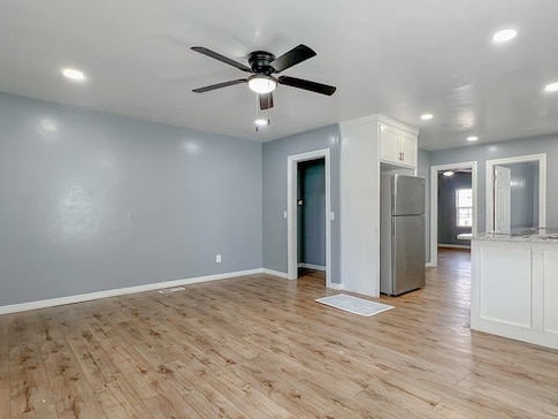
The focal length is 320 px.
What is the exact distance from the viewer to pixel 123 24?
2.54 m

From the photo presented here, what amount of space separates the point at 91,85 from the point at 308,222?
429 cm

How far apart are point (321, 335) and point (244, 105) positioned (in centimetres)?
293

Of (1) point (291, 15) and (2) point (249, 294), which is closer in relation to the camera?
(1) point (291, 15)

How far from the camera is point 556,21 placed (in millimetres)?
2116

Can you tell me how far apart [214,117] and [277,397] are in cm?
388

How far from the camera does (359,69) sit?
120 inches

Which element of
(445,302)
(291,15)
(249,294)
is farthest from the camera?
(249,294)

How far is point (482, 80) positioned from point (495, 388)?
290cm

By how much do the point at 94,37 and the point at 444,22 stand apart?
268 centimetres

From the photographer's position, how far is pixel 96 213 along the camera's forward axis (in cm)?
466

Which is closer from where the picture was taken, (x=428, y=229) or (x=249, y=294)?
(x=249, y=294)

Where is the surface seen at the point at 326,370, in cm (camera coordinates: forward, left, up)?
(236, -37, -125)

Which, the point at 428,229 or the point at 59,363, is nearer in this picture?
the point at 59,363

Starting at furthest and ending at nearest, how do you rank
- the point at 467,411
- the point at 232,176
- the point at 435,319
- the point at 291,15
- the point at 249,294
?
1. the point at 232,176
2. the point at 249,294
3. the point at 435,319
4. the point at 291,15
5. the point at 467,411

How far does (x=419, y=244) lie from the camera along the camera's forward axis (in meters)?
4.68

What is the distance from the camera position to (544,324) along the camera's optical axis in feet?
8.35

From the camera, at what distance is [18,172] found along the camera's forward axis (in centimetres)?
421

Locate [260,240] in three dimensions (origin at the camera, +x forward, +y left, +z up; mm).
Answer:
(6324, 327, -617)

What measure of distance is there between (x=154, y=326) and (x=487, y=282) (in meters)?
3.49

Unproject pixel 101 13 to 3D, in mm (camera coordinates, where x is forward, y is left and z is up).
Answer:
(2418, 1204, 1352)

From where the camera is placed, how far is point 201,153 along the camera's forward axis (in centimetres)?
563

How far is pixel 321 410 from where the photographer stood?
1876 millimetres
